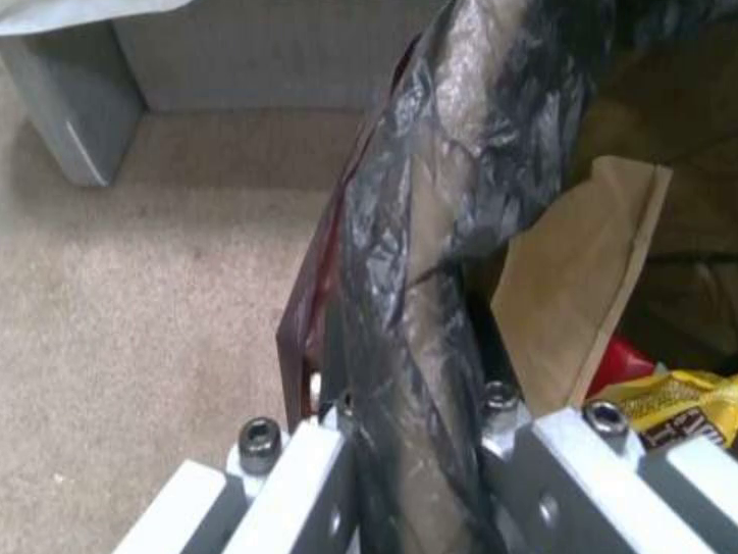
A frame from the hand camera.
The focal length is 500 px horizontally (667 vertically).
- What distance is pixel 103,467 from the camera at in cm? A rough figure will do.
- about 46 cm
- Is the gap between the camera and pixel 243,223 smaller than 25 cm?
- no
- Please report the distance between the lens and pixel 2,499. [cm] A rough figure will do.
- about 45 cm
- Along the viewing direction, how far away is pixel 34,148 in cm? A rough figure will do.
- about 62 cm
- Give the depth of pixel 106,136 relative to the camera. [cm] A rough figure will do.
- about 58 cm
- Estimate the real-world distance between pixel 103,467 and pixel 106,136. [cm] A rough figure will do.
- about 30 cm
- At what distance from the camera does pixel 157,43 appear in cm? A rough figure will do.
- about 58 cm
